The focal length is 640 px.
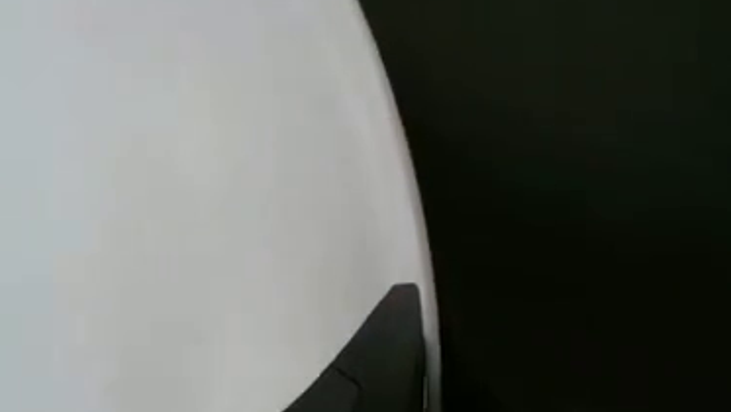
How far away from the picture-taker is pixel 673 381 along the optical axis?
0.695ft

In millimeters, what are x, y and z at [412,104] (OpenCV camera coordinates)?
(18, -39, 245)

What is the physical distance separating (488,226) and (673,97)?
3.06 inches

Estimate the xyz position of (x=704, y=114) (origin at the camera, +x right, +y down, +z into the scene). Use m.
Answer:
(0.116, -0.031, 0.214)

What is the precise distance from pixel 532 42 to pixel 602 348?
0.369 ft

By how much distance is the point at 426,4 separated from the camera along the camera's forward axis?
0.245 metres

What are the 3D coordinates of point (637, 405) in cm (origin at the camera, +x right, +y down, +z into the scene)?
(9.3, 6.8, 21.5)

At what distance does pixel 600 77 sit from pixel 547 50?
0.021 m

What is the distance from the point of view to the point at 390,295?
0.331 feet

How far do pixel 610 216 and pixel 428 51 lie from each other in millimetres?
91

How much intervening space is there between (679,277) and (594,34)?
0.090 m

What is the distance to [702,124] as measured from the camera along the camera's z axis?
0.214 metres

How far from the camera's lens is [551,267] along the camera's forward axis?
22.7 centimetres

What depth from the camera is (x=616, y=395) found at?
0.218m

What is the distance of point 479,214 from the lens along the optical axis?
0.773 feet

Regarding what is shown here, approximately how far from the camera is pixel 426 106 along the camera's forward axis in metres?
0.243

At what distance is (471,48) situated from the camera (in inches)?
9.40

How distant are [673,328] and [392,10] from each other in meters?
0.155
